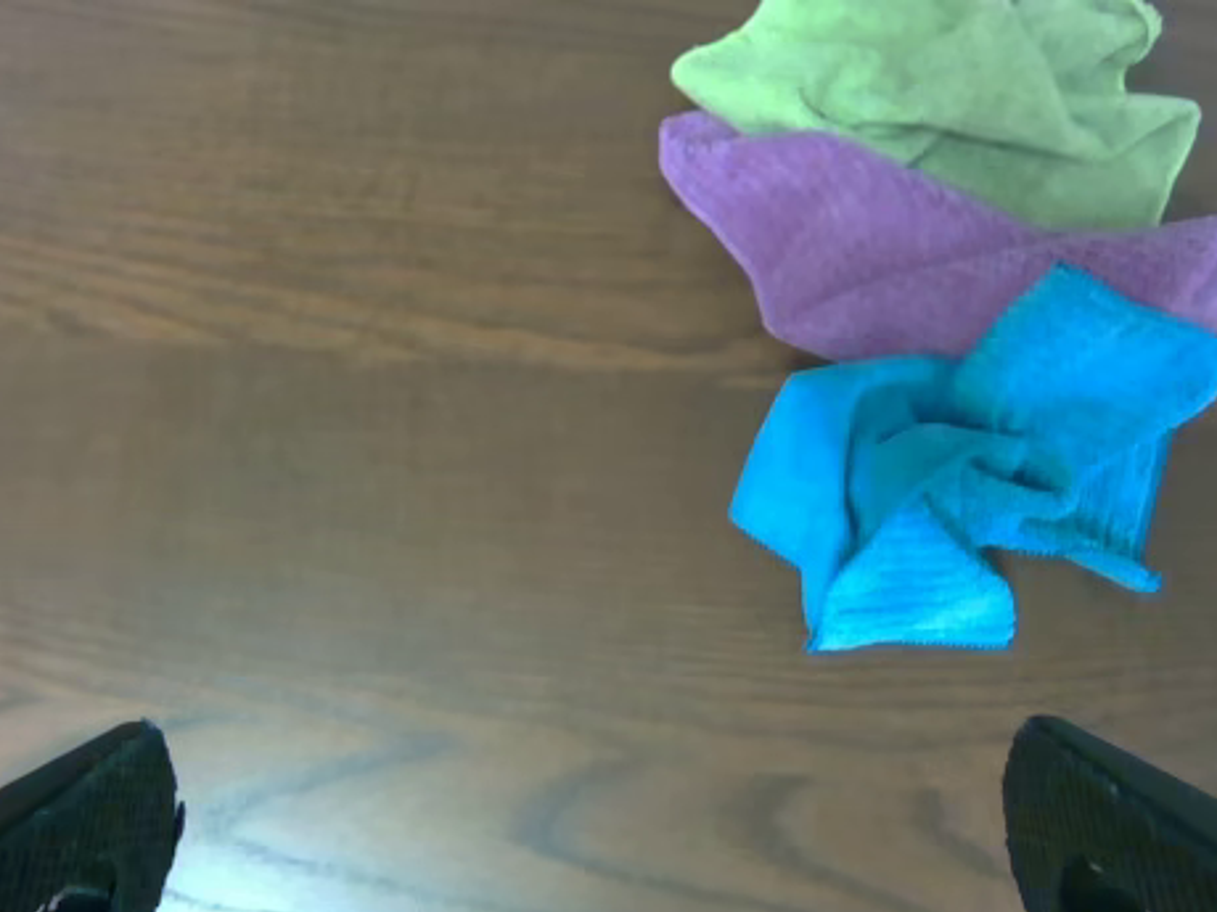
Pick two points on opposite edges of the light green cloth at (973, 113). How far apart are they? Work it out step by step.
Real span ≈ 23.9 cm
Opposite edges: (713, 113), (1197, 113)
Apparent span = 1197 - 713 = 484 px
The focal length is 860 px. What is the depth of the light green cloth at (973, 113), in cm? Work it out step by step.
Depth = focal length × real span / apparent span = 860 × 23.9 / 484 = 42.5 cm
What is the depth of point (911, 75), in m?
0.419
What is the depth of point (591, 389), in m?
0.426
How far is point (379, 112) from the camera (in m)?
0.471
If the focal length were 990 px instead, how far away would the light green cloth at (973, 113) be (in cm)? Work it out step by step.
Depth = focal length × real span / apparent span = 990 × 23.9 / 484 = 48.9 cm
